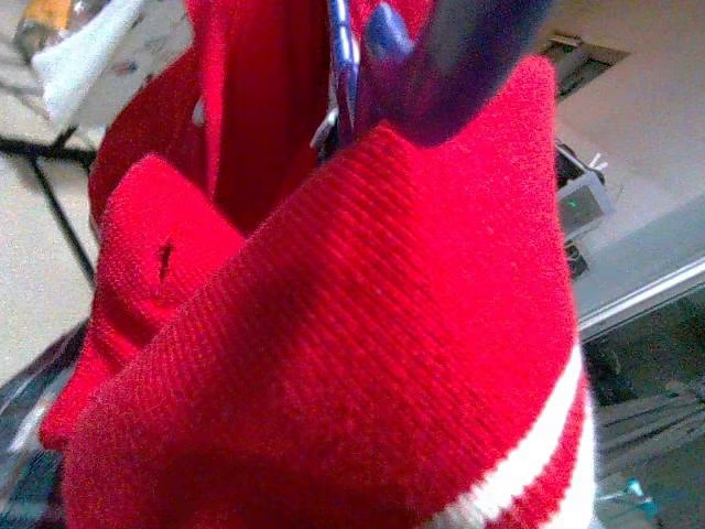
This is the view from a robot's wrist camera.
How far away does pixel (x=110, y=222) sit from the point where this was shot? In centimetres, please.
8.0
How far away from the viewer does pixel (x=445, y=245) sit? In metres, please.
0.055
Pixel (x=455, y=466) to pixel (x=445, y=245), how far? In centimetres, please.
2.7
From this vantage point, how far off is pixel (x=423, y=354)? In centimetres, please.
5.4
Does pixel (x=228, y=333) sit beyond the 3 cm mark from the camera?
yep
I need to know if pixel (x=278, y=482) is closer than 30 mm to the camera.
nope
